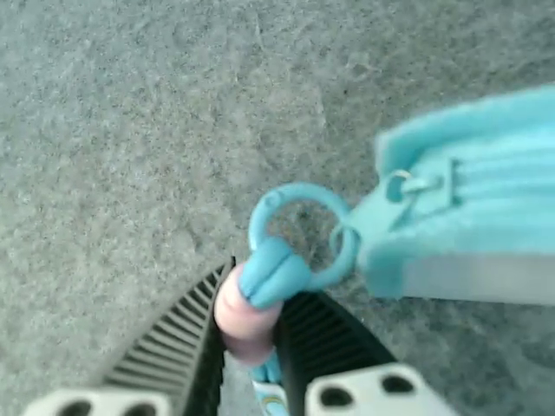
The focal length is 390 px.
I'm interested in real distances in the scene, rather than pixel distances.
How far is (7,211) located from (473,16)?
24.0 centimetres

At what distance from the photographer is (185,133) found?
186 millimetres

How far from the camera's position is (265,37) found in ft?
0.593

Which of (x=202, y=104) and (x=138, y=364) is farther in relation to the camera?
(x=202, y=104)

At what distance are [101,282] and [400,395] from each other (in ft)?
0.519

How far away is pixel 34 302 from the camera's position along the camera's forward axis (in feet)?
0.644

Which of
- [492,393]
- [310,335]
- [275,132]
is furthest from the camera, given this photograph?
[275,132]

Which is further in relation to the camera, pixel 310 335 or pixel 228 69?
pixel 228 69

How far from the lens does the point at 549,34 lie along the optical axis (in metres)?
0.152

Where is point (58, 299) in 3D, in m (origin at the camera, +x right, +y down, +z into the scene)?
(-0.108, 0.043, 0.193)

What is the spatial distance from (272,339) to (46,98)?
185mm

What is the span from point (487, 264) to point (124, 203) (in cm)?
15.8

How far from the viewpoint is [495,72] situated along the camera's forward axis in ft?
0.509

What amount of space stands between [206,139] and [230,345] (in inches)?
4.21

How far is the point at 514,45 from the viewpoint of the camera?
154 millimetres

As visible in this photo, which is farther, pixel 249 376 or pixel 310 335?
pixel 249 376

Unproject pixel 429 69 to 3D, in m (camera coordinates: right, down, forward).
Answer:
(0.062, -0.058, 0.161)

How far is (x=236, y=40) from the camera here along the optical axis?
0.185 meters

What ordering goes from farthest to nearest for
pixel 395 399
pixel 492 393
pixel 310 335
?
pixel 492 393 > pixel 310 335 > pixel 395 399

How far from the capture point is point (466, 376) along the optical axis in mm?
145

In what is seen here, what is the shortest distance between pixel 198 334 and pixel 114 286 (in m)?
0.109

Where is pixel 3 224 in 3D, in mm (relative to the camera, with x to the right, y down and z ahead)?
(-144, 7, 206)

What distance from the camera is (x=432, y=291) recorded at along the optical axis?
5.76 inches
